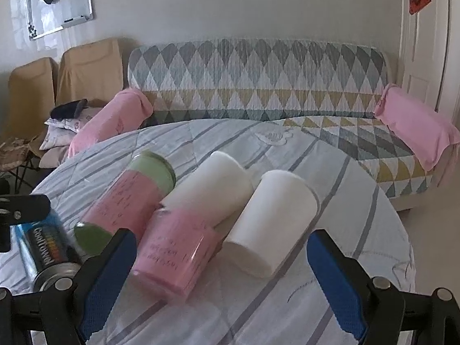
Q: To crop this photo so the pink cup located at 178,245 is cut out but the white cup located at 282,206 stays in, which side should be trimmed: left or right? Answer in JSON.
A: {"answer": "left"}
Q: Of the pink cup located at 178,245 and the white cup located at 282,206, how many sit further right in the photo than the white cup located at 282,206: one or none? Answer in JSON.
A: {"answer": "none"}
